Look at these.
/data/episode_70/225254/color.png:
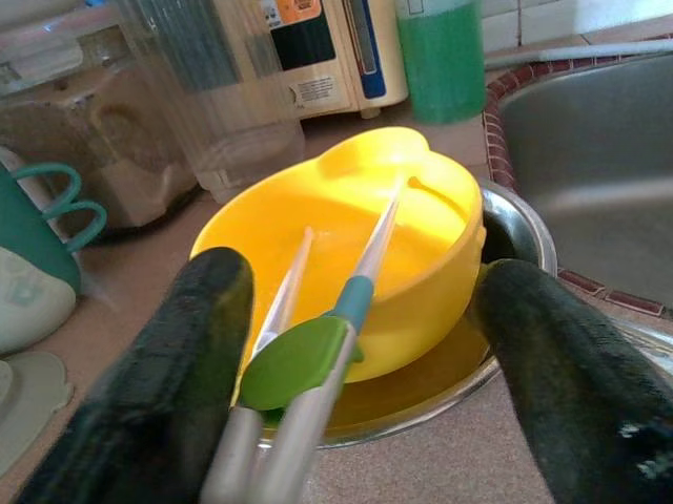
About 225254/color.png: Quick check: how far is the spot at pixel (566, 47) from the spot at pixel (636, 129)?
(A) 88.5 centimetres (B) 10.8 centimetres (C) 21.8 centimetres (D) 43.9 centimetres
(B) 10.8 centimetres
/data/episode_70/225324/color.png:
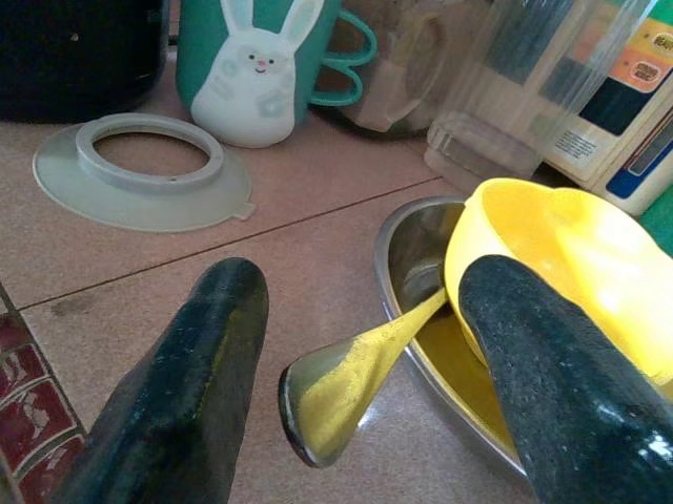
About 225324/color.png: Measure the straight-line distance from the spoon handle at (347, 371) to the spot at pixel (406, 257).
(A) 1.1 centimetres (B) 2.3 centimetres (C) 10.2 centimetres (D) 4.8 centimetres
(C) 10.2 centimetres
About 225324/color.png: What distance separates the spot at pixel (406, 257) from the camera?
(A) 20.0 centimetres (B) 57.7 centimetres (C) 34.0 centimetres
(A) 20.0 centimetres
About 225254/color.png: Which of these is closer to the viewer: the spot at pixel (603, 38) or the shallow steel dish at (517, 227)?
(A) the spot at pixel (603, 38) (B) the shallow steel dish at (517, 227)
(B) the shallow steel dish at (517, 227)
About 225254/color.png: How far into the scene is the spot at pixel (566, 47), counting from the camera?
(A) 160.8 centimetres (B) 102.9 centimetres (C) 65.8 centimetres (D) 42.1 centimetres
(D) 42.1 centimetres
